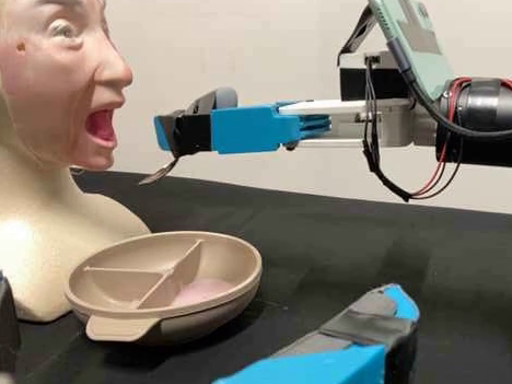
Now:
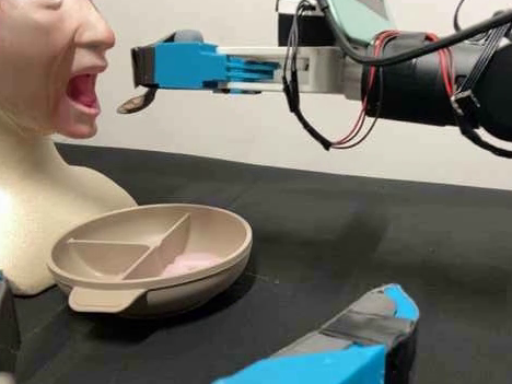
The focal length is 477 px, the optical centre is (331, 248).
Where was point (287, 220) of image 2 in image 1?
[296, 245]
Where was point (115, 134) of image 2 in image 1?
[129, 159]
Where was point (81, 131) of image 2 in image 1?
[98, 163]
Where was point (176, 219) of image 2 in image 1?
[189, 246]
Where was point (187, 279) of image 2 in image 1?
[199, 308]
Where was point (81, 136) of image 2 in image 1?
[98, 167]
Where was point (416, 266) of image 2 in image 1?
[423, 292]
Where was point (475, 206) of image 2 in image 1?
[481, 230]
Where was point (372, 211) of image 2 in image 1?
[380, 236]
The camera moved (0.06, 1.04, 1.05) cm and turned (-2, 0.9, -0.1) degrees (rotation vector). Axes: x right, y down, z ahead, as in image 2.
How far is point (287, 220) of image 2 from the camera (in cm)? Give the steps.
Match in image 1: (296, 245)
Lens distortion: small
Without the rotation = (296, 245) rotated by (2, -0.9, 0.1) degrees = (288, 228)
Disparity in y = 228 - 220 = 8 px, too small to triangulate
Depth by eye ≈ 60.9 cm
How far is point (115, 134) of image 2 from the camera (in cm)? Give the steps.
Match in image 1: (129, 159)
Lens distortion: small
Without the rotation = (129, 159) rotated by (2, -0.9, 0.1) degrees = (119, 141)
Disparity in y = 141 - 134 = 7 px, too small to triangulate
Depth by eye ≈ 87.6 cm
